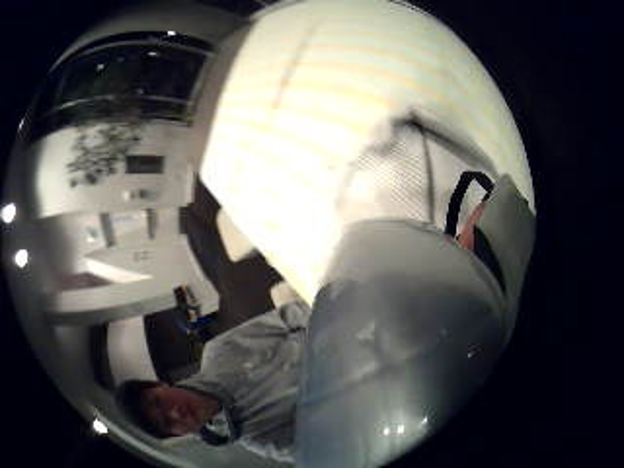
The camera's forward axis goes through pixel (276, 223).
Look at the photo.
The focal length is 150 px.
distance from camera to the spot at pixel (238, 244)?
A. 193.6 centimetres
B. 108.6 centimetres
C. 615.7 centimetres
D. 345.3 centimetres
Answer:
B
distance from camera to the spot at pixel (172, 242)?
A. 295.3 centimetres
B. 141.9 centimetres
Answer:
A
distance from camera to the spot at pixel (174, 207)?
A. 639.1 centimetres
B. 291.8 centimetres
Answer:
B
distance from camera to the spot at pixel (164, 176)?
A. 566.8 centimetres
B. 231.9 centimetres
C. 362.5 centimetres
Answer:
B
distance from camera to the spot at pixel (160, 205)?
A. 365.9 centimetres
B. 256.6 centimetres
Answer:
B
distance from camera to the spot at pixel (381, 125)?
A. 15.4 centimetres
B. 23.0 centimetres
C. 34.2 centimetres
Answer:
A
